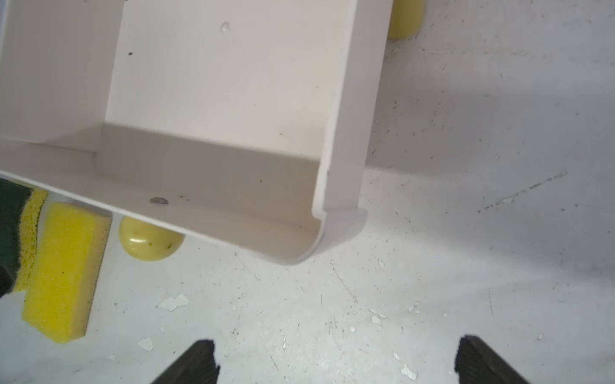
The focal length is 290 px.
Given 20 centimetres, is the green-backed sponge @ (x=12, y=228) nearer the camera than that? No.
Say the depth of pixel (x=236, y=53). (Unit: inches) It's about 6.7 inches away.
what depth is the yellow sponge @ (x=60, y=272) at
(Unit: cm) It's roughly 30.7 centimetres from the lens.
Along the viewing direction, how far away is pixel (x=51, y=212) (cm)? 32.5 centimetres from the camera.
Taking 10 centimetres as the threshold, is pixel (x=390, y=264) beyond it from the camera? Yes.
